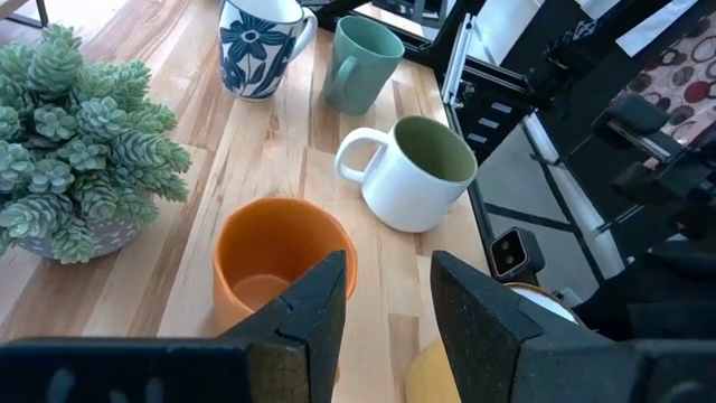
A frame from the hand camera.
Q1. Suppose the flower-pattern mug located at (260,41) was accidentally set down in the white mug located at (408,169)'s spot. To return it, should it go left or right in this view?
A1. Left

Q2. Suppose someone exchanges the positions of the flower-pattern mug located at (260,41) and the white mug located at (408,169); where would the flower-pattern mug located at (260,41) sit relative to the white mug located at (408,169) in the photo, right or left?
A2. Right

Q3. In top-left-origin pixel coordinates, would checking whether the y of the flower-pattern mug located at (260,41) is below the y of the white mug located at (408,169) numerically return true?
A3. Yes

